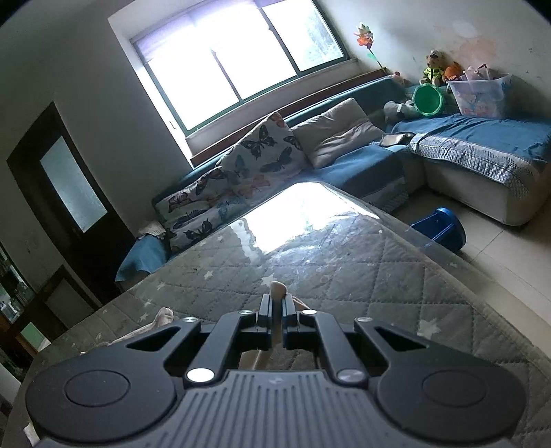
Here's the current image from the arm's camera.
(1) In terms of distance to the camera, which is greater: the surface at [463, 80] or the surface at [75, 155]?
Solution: surface at [75, 155]
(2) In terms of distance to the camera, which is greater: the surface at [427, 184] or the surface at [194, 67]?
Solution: surface at [194, 67]
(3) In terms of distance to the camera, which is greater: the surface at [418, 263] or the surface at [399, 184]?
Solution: surface at [399, 184]
